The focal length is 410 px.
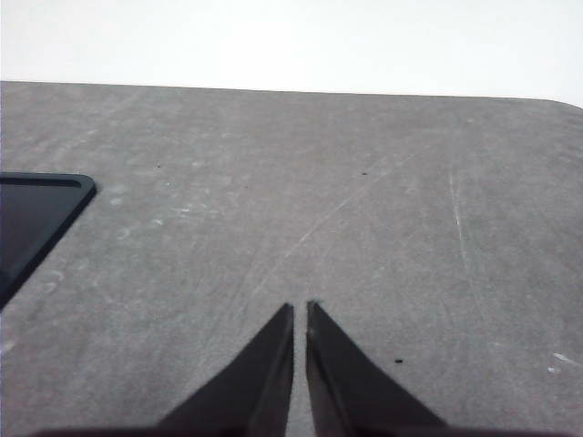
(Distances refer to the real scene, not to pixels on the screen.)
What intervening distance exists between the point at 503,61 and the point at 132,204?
0.604 m

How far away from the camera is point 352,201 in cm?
40.7

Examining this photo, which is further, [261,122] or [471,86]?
[471,86]

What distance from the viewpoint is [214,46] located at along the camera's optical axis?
0.658 metres

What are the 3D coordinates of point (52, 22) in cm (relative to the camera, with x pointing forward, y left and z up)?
(64.1, 38.4, 30.4)

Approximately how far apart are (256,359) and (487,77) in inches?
28.21

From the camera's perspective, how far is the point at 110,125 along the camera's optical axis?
1.803 feet

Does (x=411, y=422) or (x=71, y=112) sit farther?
(x=71, y=112)

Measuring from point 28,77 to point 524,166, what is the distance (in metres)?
0.765

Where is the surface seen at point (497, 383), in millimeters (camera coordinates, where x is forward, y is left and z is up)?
(242, -116, -97)

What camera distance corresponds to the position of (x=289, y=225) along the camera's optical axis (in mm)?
370

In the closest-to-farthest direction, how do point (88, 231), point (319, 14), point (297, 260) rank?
point (297, 260) < point (88, 231) < point (319, 14)

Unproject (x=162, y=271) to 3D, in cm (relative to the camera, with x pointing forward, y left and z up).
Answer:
(31.3, 10.4, -4.1)

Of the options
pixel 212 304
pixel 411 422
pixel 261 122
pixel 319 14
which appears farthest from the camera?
pixel 319 14

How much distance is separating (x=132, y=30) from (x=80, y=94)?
12.9cm

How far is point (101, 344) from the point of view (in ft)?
0.840

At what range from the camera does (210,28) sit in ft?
2.109

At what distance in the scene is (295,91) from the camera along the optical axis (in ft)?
2.283

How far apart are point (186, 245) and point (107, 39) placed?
486mm

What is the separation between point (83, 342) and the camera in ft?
0.840

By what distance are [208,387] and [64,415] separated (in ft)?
0.619

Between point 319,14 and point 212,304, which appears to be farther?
point 319,14

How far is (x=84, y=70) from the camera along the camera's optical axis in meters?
0.682
